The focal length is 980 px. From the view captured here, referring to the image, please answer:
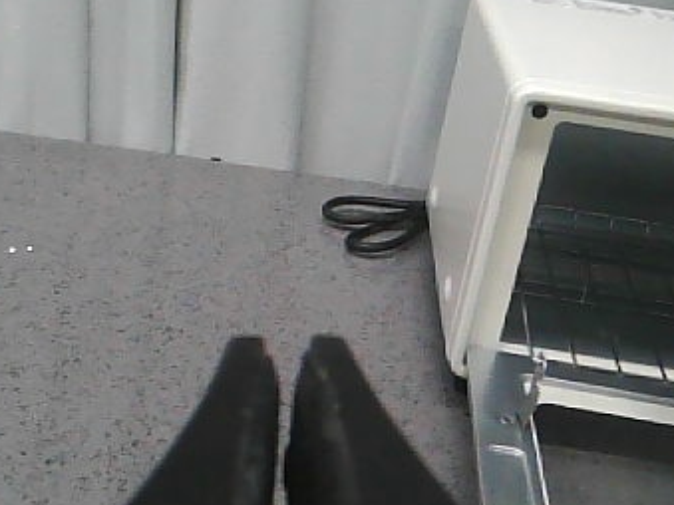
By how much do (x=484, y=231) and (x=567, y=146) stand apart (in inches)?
4.75

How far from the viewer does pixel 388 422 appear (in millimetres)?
95

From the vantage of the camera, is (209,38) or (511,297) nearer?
(511,297)

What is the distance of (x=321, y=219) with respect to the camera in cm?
75.9

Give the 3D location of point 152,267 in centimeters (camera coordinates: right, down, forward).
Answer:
(-12.6, 1.0, 66.6)

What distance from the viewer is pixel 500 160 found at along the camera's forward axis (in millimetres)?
510

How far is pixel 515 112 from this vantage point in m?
0.495

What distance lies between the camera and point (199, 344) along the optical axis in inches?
23.67

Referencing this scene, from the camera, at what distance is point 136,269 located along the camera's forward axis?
66.1 centimetres

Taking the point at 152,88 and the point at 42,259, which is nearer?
the point at 42,259

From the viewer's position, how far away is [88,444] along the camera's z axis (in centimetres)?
51.8

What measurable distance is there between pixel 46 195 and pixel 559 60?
397 millimetres

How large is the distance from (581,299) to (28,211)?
387mm

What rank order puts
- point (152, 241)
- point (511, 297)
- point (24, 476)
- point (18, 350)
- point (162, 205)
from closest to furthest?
point (24, 476) → point (18, 350) → point (511, 297) → point (152, 241) → point (162, 205)

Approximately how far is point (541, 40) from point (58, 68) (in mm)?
410

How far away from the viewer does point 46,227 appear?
68.9 cm

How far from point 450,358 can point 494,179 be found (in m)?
0.112

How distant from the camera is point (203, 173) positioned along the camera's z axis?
0.793m

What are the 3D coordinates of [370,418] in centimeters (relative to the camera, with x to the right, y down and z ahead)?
(0.3, 1.5, 9.4)

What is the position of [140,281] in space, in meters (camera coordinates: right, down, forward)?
(-0.130, 0.019, 0.650)

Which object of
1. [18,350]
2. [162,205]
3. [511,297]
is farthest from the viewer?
[162,205]

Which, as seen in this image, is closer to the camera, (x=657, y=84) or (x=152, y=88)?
(x=657, y=84)

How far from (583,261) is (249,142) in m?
0.291
